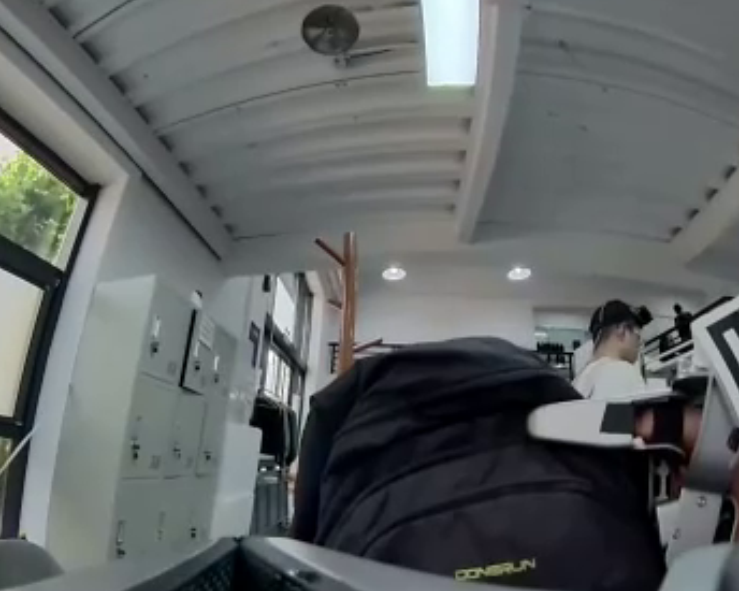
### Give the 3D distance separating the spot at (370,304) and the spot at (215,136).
5.88 m.

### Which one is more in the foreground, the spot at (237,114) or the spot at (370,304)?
The spot at (237,114).

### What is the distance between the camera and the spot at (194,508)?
1.31 m.

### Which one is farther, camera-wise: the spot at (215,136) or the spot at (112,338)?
The spot at (215,136).

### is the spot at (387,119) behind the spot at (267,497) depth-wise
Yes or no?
No.

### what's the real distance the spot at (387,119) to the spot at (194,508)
2.44 m.

